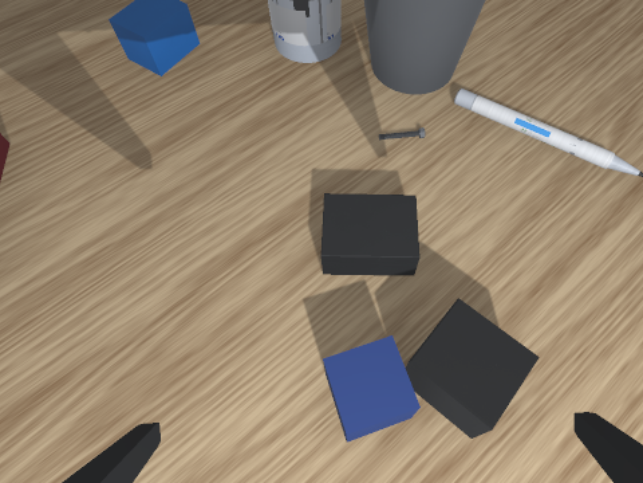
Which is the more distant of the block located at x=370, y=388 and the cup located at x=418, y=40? The cup.
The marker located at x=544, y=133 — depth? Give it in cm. 29.6 cm.
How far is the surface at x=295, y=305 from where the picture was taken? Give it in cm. 25.8 cm.
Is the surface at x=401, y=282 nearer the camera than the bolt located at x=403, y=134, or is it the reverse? The surface at x=401, y=282.
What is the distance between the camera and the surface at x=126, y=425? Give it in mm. 234 mm.
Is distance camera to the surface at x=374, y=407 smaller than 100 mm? No.
